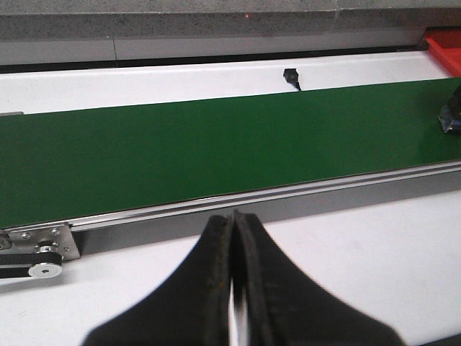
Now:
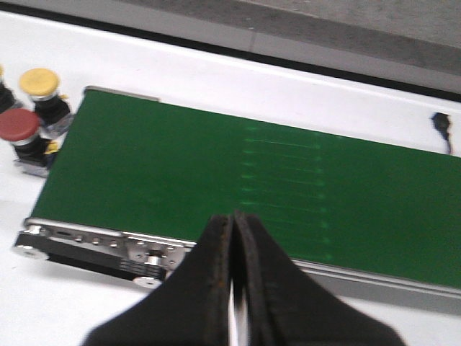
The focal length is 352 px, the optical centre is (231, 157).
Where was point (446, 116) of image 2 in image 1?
[294, 69]
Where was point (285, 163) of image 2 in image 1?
[156, 133]
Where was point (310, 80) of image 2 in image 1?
[177, 70]
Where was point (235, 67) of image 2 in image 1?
[105, 75]
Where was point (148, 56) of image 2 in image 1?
[17, 86]
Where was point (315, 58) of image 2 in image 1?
[175, 50]
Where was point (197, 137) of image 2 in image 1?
[69, 132]
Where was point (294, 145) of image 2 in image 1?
[161, 117]
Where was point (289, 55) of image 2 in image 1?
[151, 53]
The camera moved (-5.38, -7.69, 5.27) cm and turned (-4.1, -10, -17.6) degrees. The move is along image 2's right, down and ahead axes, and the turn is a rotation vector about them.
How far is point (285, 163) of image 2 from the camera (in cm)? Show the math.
In image 1: (156, 133)
Lens distortion: small
Without the rotation = (156, 133) rotated by (4.1, 10, 17.6) degrees = (232, 96)
Disparity in y = 96 − 163 = -67 px
Pixels from centre = 96 − 157 = -61 px
Depth = (focal length × move down − pixels from centre × move ahead) / disparity = (352 × (-7.69) − (-61) × 5.27) / (-67) = (-2706.88 − (-321.47)) / (-67) = -2385.41 / (-67) = 35.6 cm
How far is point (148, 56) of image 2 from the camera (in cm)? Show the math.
In image 1: (17, 86)
Lens distortion: small
Without the rotation = (17, 86) rotated by (4.1, 10, 17.6) degrees = (122, 17)
Disparity in y = 17 − 56 = -39 px
Pixels from centre = 17 − 157 = -140 px
Depth = (focal length × move down − pixels from centre × move ahead) / disparity = (352 × (-7.69) − (-140) × 5.27) / (-39) = (-2706.88 − (-737.8)) / (-39) = -1969.08 / (-39) = 50.5 cm
